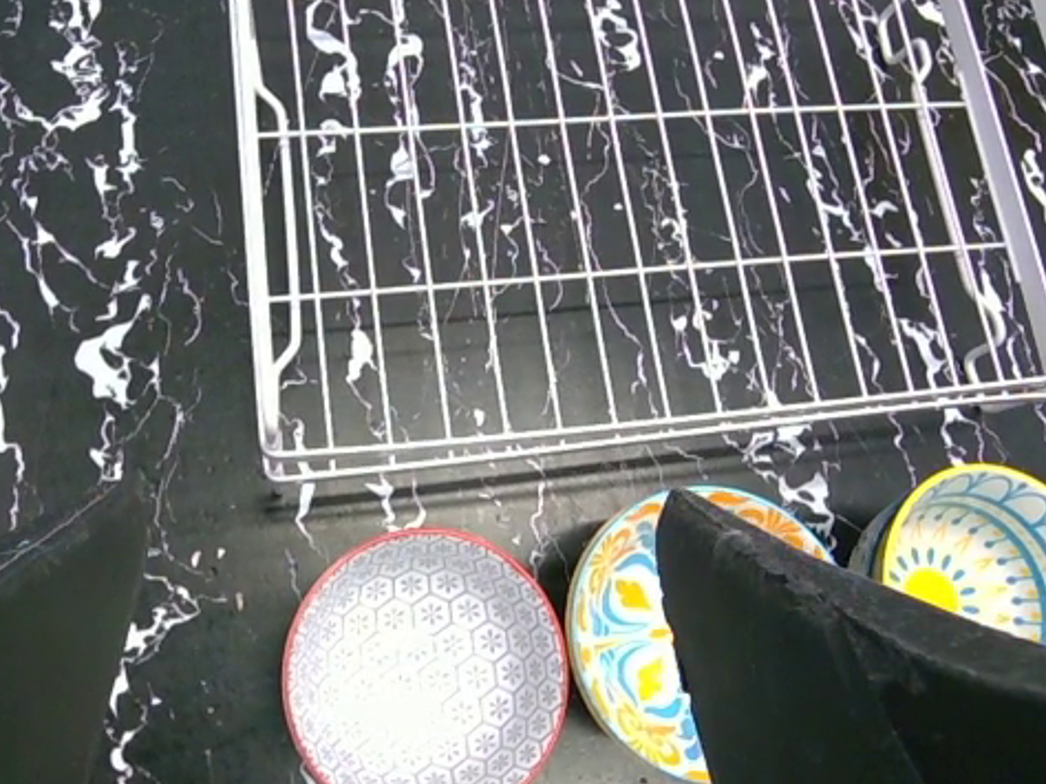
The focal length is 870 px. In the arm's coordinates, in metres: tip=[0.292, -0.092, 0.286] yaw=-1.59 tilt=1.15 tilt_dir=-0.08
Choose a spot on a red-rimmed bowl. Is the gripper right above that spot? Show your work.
Red-rimmed bowl: at (427, 645)
Going straight down, the gripper lands at: (328, 574)
Error right in the image ≈ 0.046 m
Error up in the image ≈ -0.028 m
Image right, in the arm's axes = (cos(yaw), sin(yaw)) = (cos(-1.59), sin(-1.59)) = (-0.019, -1.000)
Image up, in the arm's axes = (-sin(yaw), cos(yaw)) = (1.000, -0.019)
Move = error right × image right + error up × image up = 0.046 × (-0.019, -1.000) + (-0.028) × (1.000, -0.019) = (-0.029, -0.045) m
New position = tip + move = (0.292, -0.092) + (-0.029, -0.045) = (0.263, -0.137) m
Length of the move = √((-0.029)² + (-0.045)²) = 0.054 m
Lined up (within 0.02 m)? 0.054 ≥ 0.02, so no
